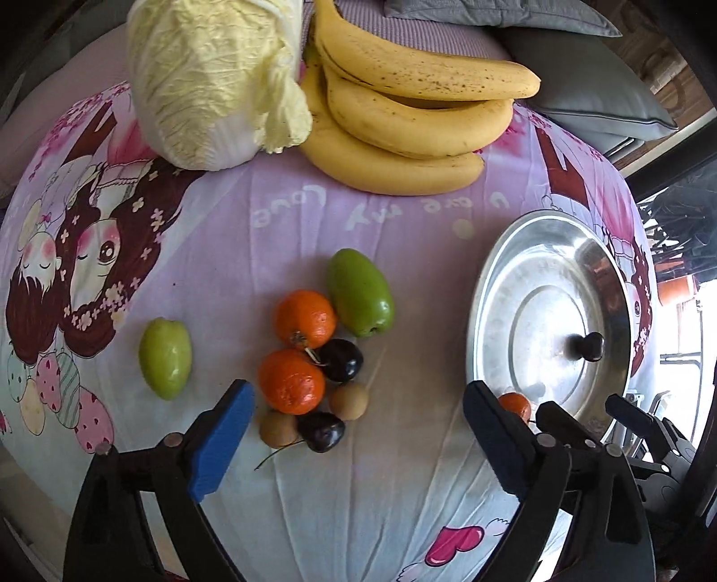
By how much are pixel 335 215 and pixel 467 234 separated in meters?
0.10

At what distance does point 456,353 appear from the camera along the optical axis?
0.620ft

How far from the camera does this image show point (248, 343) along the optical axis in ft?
0.56

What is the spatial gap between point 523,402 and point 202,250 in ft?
0.82

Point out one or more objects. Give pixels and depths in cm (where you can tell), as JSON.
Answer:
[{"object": "pink cartoon-print cloth", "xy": [403, 515], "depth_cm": 16.3}, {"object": "larger green fruit", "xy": [360, 292], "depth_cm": 15.9}, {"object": "cabbage", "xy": [211, 81]}]

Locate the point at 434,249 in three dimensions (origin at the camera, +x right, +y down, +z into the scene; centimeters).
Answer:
(5.7, -4.4, 19.7)

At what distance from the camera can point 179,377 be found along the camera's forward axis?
0.479 feet

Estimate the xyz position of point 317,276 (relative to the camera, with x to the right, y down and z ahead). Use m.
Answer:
(-0.027, -0.021, 0.183)

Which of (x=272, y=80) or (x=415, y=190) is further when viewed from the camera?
(x=415, y=190)

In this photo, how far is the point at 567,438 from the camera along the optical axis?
100mm

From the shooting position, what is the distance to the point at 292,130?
0.379ft

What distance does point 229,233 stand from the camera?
0.582 feet

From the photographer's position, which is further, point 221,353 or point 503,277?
point 503,277

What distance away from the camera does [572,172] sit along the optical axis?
24.4cm

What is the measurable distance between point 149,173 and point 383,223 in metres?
0.22

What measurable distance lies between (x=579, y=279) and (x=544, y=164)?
0.14 metres

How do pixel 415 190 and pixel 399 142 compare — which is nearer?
pixel 399 142

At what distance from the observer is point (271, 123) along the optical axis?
11.4cm
